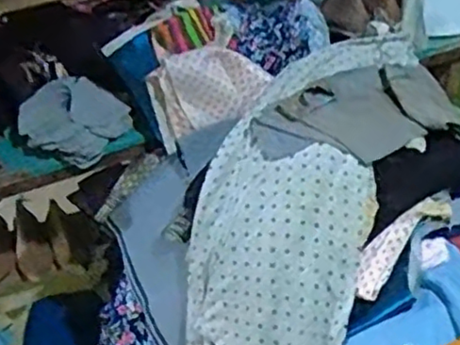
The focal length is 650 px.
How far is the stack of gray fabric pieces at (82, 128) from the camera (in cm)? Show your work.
Edge pixels: (32, 149), (100, 86)
True size ≈ 16.5 cm
Size in the image = sqrt((100 - 32)^2 + (149 - 86)^2) = 93 px
Depth = focal length * true size / size in the image = 650 * 16.5 / 93 = 115.3 cm
